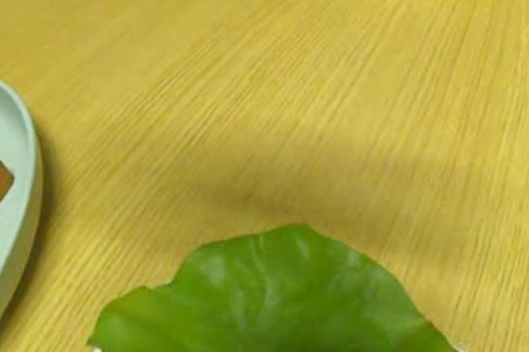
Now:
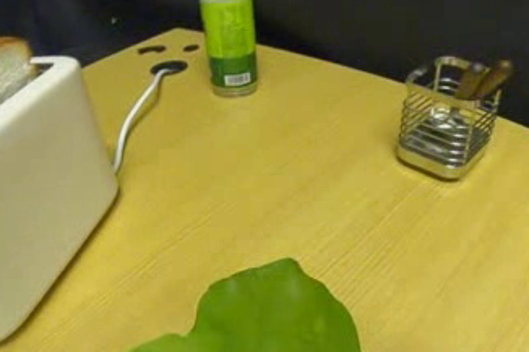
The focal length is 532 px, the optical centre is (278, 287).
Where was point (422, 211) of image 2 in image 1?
out of view
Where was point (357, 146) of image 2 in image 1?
out of view
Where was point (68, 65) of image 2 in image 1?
out of view
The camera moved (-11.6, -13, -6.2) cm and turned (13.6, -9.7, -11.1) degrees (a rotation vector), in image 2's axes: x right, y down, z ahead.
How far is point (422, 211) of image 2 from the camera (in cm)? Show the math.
Match in image 1: out of view, so can't triangulate
Estimated depth ≈ 46.8 cm
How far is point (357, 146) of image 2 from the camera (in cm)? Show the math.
Match in image 1: out of view, so can't triangulate
Estimated depth ≈ 54.8 cm
